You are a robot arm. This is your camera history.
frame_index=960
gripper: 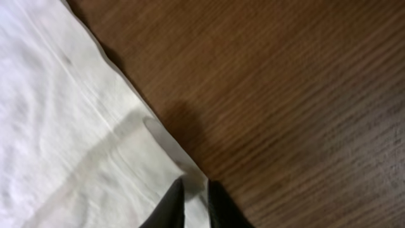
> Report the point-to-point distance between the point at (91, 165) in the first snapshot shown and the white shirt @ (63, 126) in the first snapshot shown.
2.9 centimeters.
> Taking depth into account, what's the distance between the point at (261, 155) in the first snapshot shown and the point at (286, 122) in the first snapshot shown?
2.1 centimeters.
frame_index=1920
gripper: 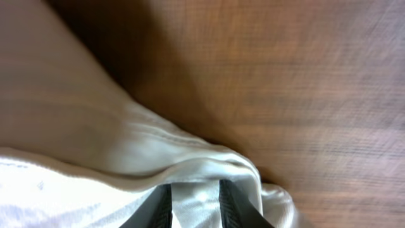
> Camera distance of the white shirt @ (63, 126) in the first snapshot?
12.1 centimeters.
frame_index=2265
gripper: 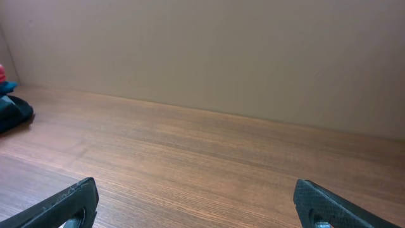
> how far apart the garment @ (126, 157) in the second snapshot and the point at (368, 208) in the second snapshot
11.4 centimeters.
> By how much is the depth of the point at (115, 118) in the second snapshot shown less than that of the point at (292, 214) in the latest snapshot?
22.4 centimeters.
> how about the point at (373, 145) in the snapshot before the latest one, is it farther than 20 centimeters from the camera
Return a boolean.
False
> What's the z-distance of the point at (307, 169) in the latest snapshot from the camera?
40.4 centimeters.
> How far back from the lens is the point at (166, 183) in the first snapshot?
11.2 centimeters.
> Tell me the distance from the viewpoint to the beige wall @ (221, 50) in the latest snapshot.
56.8 centimeters.
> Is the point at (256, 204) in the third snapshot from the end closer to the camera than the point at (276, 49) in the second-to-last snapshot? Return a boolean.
False
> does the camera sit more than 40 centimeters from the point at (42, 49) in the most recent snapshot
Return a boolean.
True
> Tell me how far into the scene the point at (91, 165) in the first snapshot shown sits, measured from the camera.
11.9 centimeters.
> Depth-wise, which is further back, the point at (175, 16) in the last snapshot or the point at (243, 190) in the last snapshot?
The point at (175, 16) in the last snapshot.
